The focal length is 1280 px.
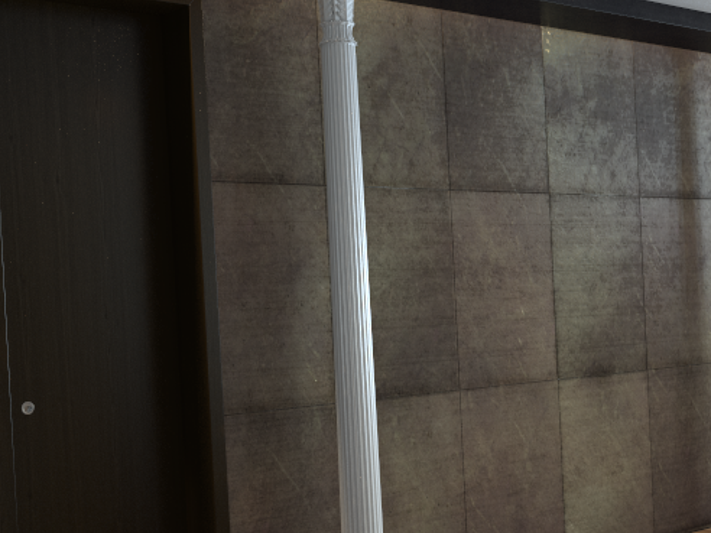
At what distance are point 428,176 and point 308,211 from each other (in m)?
0.75

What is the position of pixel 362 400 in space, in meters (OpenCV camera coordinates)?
(0.03, 0.59, 5.62)

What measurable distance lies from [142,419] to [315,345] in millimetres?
839

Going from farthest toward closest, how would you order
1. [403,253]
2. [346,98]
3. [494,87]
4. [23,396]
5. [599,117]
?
[599,117], [494,87], [403,253], [346,98], [23,396]

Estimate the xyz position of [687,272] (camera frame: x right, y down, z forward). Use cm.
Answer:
(199, 3, 755)

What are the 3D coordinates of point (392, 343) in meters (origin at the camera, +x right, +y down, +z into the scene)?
(0.18, 0.37, 6.13)

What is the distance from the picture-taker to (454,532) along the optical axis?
6.31m

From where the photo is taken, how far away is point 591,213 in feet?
23.1

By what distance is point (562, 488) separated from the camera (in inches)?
268

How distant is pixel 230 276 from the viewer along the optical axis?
5603mm

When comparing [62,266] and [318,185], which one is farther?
[318,185]

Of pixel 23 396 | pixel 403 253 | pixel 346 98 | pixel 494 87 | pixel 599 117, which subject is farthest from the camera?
pixel 599 117

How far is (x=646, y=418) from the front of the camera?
725cm

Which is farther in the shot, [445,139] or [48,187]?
[445,139]

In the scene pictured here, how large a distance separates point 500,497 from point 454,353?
809mm

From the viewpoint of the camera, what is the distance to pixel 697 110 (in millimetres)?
7692

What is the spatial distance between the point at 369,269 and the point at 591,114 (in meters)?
1.83

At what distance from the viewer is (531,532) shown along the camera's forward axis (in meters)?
6.63

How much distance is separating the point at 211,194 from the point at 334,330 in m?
0.79

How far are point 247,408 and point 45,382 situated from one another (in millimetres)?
852

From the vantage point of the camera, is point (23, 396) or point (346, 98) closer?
point (23, 396)

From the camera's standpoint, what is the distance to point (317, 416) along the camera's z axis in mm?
5837

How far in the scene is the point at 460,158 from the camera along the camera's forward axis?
6.47 meters
